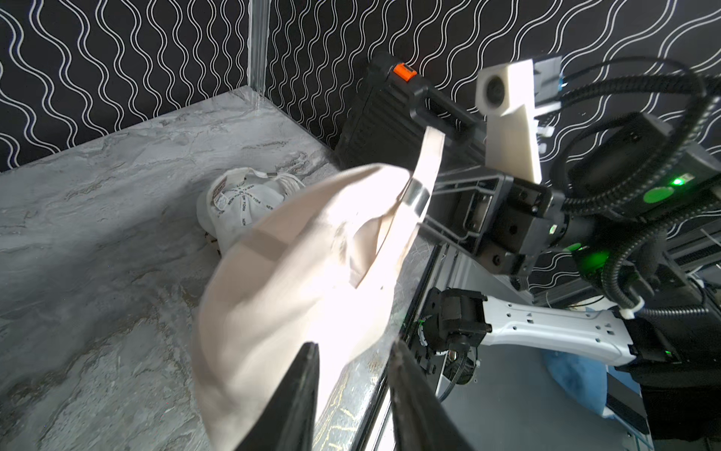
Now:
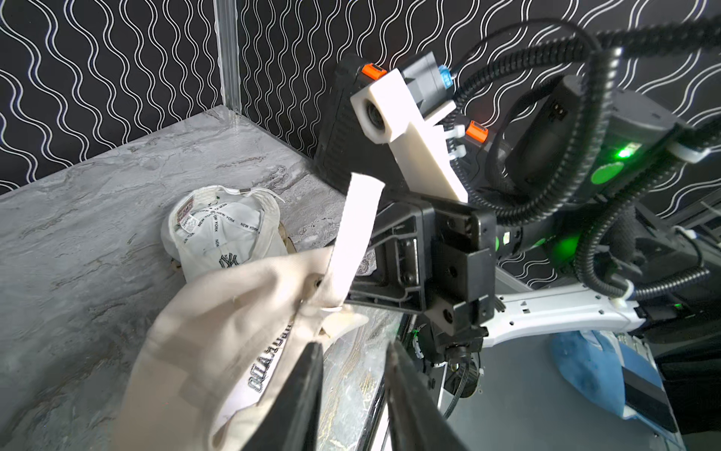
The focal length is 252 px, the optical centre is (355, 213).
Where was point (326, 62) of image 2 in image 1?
[356, 56]
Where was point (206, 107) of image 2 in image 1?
[232, 86]
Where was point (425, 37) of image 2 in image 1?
[459, 44]
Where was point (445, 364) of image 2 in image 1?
[446, 353]
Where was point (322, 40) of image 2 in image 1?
[355, 33]
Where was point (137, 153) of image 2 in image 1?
[168, 128]
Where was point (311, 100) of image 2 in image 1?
[336, 90]
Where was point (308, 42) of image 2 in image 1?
[341, 34]
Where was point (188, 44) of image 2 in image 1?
[222, 23]
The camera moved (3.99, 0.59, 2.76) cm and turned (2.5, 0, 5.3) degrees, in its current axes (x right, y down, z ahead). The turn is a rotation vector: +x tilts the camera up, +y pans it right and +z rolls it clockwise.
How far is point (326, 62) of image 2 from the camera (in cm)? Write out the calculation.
In image 1: (356, 56)
Lens distortion: small, but non-square pixels can throw off triangulation
Depth by eye ≈ 58.5 cm
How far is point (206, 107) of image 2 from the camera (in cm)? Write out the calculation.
In image 1: (232, 86)
Lens distortion: small, but non-square pixels can throw off triangulation
Depth by eye ≈ 73.6 cm
